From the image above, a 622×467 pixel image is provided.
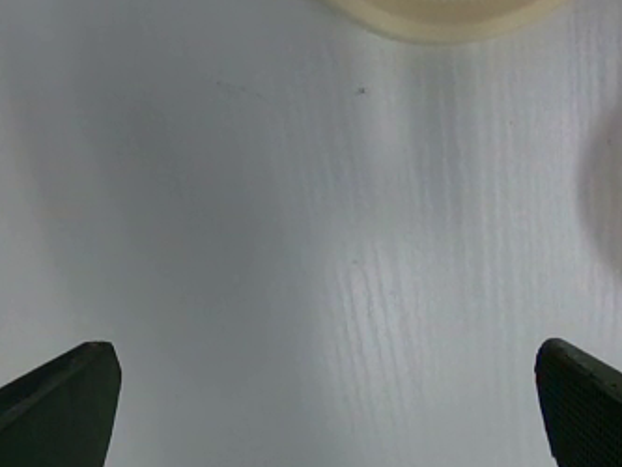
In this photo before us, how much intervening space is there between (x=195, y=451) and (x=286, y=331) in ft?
0.198

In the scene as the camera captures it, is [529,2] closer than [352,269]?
Yes

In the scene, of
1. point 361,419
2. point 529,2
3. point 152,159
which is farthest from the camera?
point 361,419

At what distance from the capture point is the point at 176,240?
25.5 cm

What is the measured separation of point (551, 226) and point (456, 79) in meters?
0.062

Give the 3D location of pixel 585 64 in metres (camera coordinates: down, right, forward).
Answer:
(-0.056, 0.091, 0.242)

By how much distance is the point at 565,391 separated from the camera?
0.428ft

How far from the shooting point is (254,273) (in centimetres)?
25.8

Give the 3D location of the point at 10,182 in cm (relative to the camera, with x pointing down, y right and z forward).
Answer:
(-1.7, -10.2, 24.9)

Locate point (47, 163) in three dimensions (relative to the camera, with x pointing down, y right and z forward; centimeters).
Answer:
(-2.3, -8.9, 24.7)

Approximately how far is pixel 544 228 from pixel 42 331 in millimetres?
183

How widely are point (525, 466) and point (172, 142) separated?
0.180 meters

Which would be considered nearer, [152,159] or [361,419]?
[152,159]

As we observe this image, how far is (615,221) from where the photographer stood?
0.839 feet

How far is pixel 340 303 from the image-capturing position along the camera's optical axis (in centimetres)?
26.1

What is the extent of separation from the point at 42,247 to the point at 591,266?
0.194 meters

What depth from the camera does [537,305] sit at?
263 mm

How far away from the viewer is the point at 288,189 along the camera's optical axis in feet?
0.823

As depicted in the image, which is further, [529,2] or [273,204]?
[273,204]

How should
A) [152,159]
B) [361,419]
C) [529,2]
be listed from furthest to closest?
1. [361,419]
2. [152,159]
3. [529,2]

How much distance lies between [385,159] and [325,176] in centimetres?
2.1

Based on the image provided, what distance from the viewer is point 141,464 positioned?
276 millimetres

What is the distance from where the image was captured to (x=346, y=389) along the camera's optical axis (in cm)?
27.0
